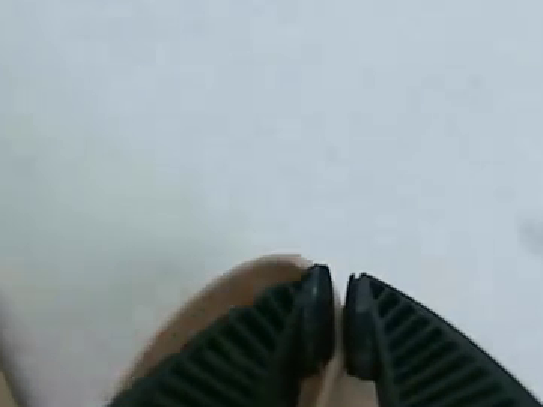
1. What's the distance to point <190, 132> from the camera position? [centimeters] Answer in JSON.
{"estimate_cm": 24.0}
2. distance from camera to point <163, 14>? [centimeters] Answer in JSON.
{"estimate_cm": 23.9}
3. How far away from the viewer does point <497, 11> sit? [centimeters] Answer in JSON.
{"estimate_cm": 21.8}
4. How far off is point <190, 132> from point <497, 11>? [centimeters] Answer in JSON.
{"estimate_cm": 11.2}
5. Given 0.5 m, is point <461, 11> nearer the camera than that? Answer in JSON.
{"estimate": true}
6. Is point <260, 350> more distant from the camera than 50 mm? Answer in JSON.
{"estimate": true}
